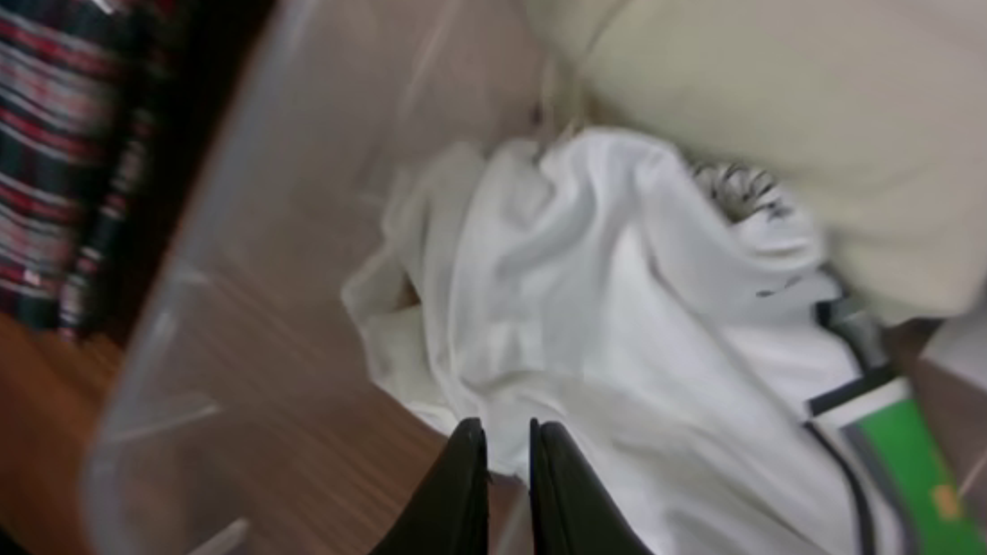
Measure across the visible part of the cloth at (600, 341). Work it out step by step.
True size ≈ 16.4 cm
Endpoints: (364, 339), (844, 344)
Apparent size = √((844 - 364)² + (344 - 339)²) = 480 px
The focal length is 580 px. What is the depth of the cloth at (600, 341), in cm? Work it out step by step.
Depth = focal length · true size / apparent size = 580 · 16.4 / 480 = 19.8 cm
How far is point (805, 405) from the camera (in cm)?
16.4
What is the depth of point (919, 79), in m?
0.14
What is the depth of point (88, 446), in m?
0.32
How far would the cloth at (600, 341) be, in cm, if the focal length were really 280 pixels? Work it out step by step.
Depth = focal length · true size / apparent size = 280 · 16.4 / 480 = 9.6 cm
